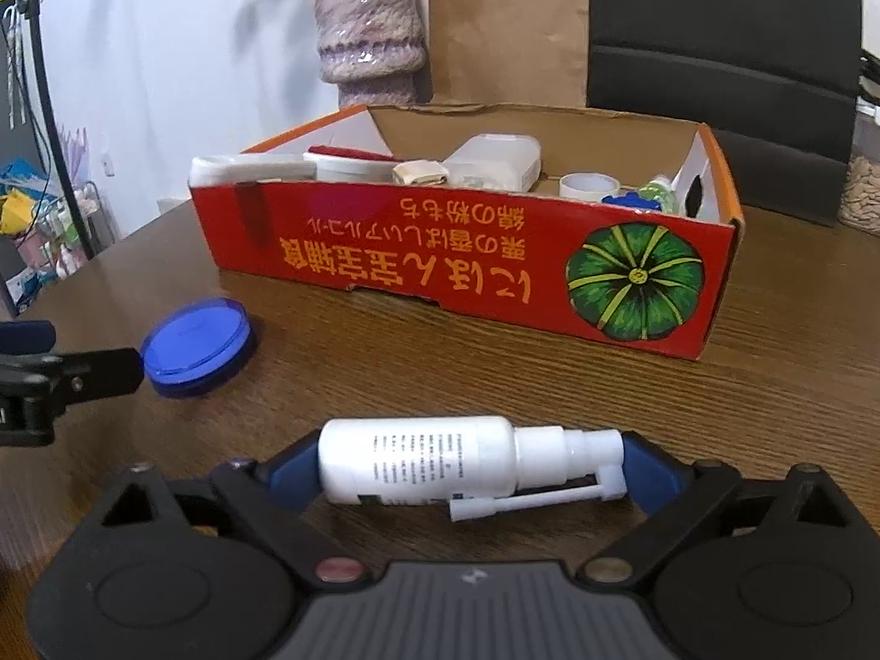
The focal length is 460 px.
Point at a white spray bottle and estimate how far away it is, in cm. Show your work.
Location: (425, 467)
Edges: (472, 416), (474, 518)
Span in pixels = √((474 - 472)² + (518 - 416)²) = 102 px
Actual span ≈ 2.9 cm
Distance = focal length · actual span / span in pixels = 460 · 2.9 / 102 = 13.1 cm
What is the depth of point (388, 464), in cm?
11.8
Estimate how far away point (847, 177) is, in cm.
31.2
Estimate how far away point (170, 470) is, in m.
0.161
